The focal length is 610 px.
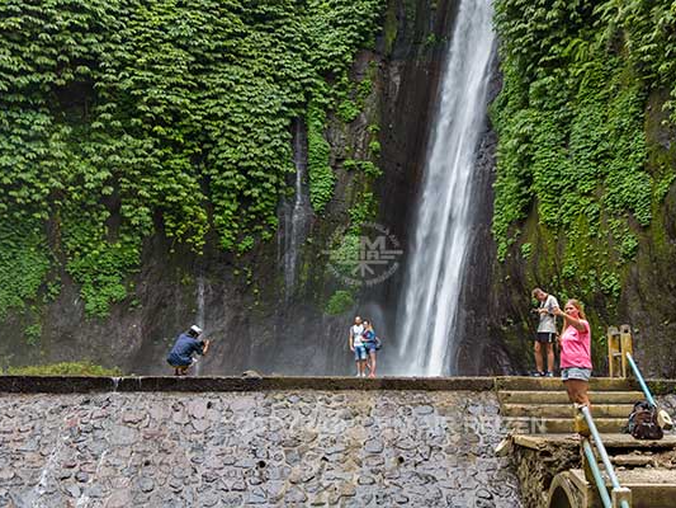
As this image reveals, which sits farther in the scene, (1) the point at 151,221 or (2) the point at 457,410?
(1) the point at 151,221

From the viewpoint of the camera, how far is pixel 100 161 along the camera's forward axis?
14842mm

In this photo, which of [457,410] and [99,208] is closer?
[457,410]

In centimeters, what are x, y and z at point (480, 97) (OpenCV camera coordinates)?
(389, -428, 1640)

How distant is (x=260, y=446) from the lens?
7829 millimetres

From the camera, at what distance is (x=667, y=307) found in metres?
9.93

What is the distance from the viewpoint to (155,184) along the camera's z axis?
1517 centimetres

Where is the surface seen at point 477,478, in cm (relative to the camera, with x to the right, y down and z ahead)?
(170, 273, 731)

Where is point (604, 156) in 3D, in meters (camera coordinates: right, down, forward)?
(5.19, -1.89, 11.59)

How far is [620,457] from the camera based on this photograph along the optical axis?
5912mm

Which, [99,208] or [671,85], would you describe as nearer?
[671,85]

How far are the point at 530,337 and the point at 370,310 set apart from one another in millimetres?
5369

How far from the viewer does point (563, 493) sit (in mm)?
5724

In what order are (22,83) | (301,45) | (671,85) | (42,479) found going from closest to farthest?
(42,479) < (671,85) < (22,83) < (301,45)

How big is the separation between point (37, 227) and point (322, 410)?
9.70m

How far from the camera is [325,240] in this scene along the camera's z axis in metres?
17.0

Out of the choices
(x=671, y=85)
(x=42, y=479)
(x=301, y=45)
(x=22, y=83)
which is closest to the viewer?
(x=42, y=479)

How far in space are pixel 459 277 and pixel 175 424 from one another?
8.80 m

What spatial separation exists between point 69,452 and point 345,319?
391 inches

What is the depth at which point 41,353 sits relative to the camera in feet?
46.5

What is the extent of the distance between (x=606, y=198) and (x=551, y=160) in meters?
1.82

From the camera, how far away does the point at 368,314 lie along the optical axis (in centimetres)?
1714

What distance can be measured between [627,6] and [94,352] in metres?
13.5
